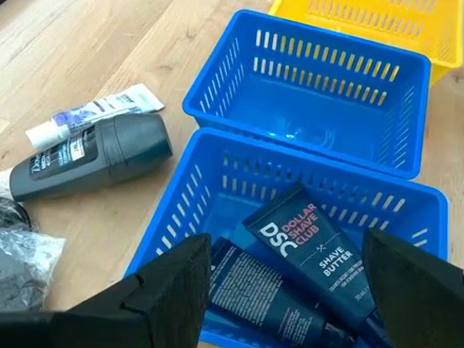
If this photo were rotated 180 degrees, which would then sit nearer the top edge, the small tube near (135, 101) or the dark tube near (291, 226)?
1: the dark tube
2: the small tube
1
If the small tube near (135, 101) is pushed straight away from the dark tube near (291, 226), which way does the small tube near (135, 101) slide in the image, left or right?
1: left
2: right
1
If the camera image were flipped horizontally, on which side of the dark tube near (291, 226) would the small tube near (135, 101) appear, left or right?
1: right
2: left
1
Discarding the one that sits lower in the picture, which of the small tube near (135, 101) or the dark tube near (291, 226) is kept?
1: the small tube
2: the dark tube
1
